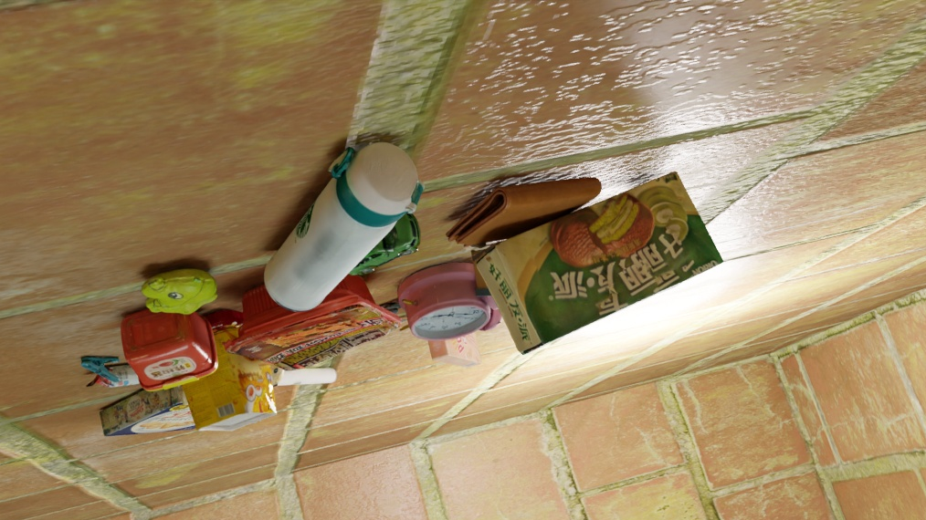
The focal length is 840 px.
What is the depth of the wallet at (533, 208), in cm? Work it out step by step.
Opposite edges: (448, 238), (597, 179)
True size across the view ≈ 16.5 cm
Size in pixels = √((597 − 448)² + (238 − 179)²) = 160 px
Depth = focal length × true size / size in pixels = 840 × 16.5 / 160 = 86.6 cm
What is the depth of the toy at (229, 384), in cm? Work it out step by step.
Opposite edges: (182, 386), (273, 388)
True size across the view ≈ 12.6 cm
Size in pixels = √((273 − 182)² + (388 − 386)²) = 91 px
Depth = focal length × true size / size in pixels = 840 × 12.6 / 91 = 116.3 cm
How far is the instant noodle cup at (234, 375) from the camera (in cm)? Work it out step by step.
Opposite edges: (228, 317), (228, 430)
True size across the view ≈ 13.6 cm
Size in pixels = 430 − 317 = 113 px
Depth = focal length × true size / size in pixels = 840 × 13.6 / 113 = 101.1 cm
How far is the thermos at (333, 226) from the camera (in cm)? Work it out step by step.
Opposite edges: (268, 293), (409, 155)
True size across the view ≈ 17.3 cm
Size in pixels = √((409 − 268)² + (293 − 155)²) = 197 px
Depth = focal length × true size / size in pixels = 840 × 17.3 / 197 = 73.8 cm
